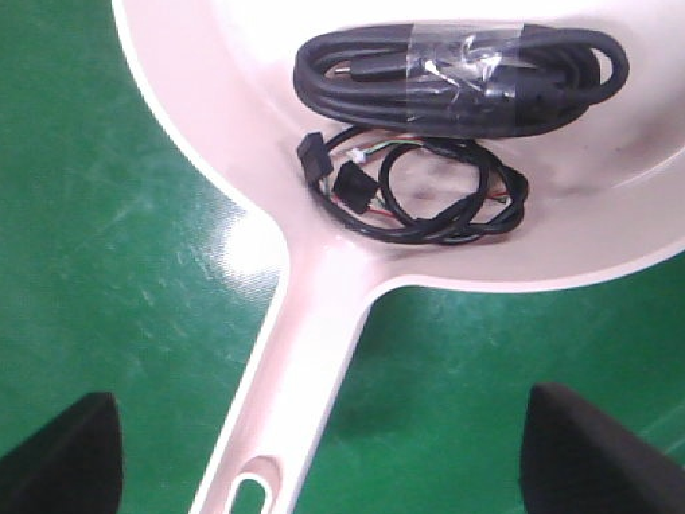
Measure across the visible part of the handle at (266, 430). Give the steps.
Actual span ≈ 2.9 cm
Edge pixels: (227, 415), (314, 449)
Span in the image = √((314 − 227)² + (449 − 415)²) = 93 px
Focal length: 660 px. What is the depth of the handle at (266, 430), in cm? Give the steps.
Distance from the camera = focal length × actual span ÷ span in the image = 660 × 2.9 ÷ 93 = 20.6 cm
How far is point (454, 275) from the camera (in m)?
0.191
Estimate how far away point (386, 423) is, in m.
0.282
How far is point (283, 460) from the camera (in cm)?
20.9
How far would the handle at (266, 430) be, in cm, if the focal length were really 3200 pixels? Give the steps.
Distance from the camera = focal length × actual span ÷ span in the image = 3200 × 2.9 ÷ 93 = 99.8 cm
